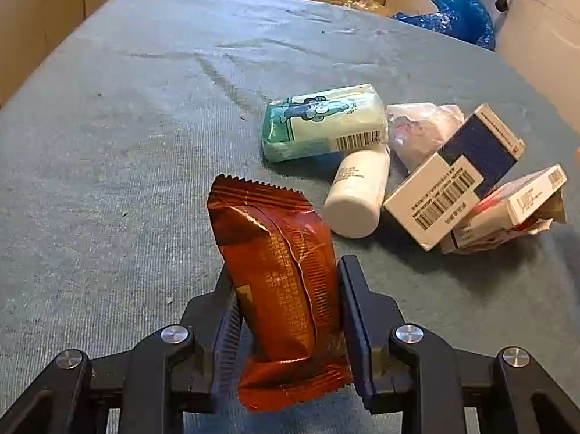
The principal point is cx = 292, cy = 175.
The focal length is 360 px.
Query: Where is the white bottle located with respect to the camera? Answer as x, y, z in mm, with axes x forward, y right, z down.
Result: (176, 33, 11)
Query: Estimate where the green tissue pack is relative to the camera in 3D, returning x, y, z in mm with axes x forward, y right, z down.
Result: (207, 19, -30)
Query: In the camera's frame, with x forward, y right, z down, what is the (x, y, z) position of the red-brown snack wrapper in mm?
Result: (95, -3, 30)
